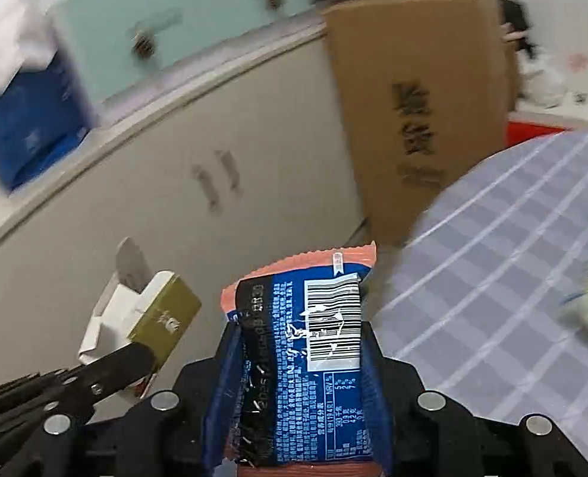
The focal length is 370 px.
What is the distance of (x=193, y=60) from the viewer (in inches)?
29.80

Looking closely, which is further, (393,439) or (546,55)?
(546,55)

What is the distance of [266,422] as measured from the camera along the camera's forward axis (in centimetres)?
10.1

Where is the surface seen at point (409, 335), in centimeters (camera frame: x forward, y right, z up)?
(21.1, 7.1, -5.9)

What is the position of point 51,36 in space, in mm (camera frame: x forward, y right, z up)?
(535, -491, 409)

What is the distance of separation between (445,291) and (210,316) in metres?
0.692

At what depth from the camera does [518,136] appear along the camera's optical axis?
108.8 centimetres

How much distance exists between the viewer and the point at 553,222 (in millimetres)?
241

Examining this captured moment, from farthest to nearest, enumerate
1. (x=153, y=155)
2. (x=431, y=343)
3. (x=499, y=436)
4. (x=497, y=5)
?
1. (x=497, y=5)
2. (x=153, y=155)
3. (x=431, y=343)
4. (x=499, y=436)

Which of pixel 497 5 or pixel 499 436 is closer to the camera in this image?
pixel 499 436

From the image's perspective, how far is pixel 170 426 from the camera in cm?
7.0

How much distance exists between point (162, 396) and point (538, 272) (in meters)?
0.242

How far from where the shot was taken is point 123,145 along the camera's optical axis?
1.924 feet

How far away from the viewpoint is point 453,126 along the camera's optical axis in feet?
2.877

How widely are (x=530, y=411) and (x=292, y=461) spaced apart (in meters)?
0.137

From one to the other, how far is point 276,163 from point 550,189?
0.704m

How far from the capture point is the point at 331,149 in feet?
3.533

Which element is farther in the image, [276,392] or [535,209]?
[535,209]

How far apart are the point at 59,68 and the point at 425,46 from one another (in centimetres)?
83.3

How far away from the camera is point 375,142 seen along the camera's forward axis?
1064 millimetres

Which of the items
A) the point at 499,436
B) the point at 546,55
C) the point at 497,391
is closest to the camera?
the point at 499,436

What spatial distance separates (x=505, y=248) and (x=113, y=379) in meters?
0.263

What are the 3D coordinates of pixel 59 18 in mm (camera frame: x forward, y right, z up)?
(496, -446, 418)
